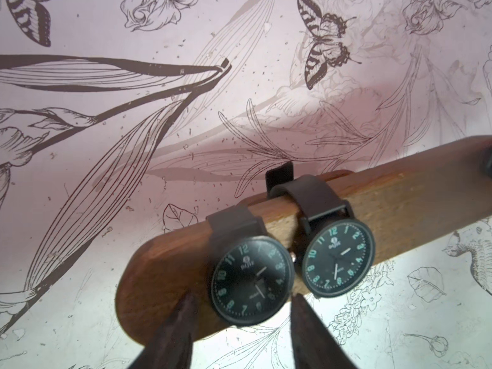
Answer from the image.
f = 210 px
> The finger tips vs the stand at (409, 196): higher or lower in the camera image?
lower
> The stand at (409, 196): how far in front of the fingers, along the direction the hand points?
41 millimeters
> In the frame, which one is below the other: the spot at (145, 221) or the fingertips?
the fingertips
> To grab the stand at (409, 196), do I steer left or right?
right
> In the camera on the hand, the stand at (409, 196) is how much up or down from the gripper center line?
up: 29 millimeters
